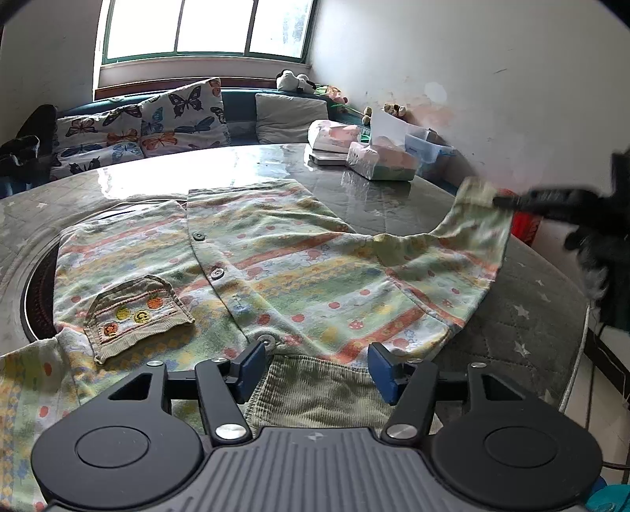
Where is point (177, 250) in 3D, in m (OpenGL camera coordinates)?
(-0.140, 0.026, -0.269)

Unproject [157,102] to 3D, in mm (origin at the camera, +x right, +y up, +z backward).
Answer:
(-982, 1069, -1355)

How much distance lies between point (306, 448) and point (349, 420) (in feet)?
0.387

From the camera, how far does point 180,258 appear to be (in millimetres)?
261

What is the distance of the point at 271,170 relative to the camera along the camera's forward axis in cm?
47.8

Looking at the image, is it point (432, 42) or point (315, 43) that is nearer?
point (432, 42)

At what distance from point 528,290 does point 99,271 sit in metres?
0.511

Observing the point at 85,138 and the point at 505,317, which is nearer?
the point at 505,317

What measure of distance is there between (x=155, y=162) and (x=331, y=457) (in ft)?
1.878

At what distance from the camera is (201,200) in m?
0.346

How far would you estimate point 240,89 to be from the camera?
180.5 cm

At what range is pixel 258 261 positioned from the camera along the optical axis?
272 mm

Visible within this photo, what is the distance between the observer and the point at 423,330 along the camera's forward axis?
0.739ft

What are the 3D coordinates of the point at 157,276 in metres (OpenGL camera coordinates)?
(-0.141, 0.000, -0.230)

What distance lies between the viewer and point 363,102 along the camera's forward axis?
7.102 feet

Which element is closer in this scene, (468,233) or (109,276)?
(109,276)

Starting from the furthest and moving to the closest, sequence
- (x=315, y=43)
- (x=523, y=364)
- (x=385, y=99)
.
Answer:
(x=315, y=43), (x=385, y=99), (x=523, y=364)

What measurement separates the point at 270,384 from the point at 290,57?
10.739ft

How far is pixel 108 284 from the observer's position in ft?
0.701

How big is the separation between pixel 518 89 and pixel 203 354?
1975 mm

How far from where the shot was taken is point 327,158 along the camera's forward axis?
0.557 meters

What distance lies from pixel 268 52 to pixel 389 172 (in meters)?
2.792

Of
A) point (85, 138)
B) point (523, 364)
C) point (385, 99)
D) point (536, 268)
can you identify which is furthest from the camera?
point (385, 99)
